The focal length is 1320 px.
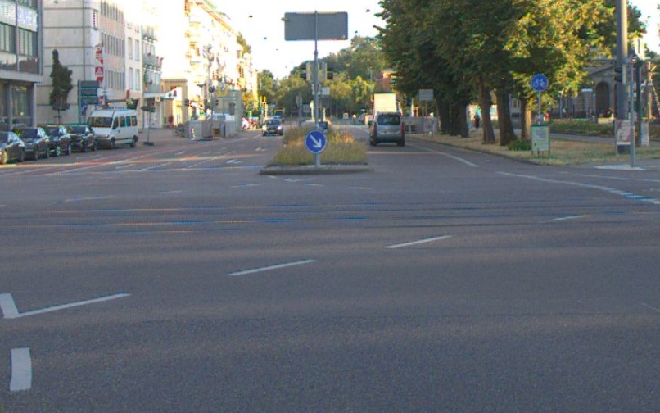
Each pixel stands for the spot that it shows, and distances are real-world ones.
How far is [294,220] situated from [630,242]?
5.77 metres

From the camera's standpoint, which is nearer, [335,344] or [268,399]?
[268,399]

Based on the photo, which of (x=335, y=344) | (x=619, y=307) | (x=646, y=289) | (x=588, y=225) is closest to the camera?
(x=335, y=344)

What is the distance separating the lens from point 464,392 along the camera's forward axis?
7725mm

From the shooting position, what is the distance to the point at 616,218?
18507 mm

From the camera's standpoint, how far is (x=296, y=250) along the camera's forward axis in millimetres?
15277

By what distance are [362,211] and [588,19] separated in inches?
1493

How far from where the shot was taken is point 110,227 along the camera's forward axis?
19.2 meters

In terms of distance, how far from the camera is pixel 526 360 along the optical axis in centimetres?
860

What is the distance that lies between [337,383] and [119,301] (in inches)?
150

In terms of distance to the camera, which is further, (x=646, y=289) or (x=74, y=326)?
(x=646, y=289)

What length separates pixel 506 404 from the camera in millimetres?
7385

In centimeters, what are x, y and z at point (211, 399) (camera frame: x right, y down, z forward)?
(-67, 104, 763)

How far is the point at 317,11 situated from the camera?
1636 inches

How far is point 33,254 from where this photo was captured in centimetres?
1515

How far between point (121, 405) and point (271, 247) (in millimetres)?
8149

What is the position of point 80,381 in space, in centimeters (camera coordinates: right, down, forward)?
(-151, 101, 813)

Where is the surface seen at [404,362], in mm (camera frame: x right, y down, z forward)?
(490, 965, 8688)

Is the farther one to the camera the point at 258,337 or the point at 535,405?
the point at 258,337

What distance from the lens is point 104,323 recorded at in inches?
409

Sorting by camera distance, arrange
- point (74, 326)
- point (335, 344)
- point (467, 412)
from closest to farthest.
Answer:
1. point (467, 412)
2. point (335, 344)
3. point (74, 326)

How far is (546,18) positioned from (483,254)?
3873 cm

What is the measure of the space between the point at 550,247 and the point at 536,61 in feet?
129
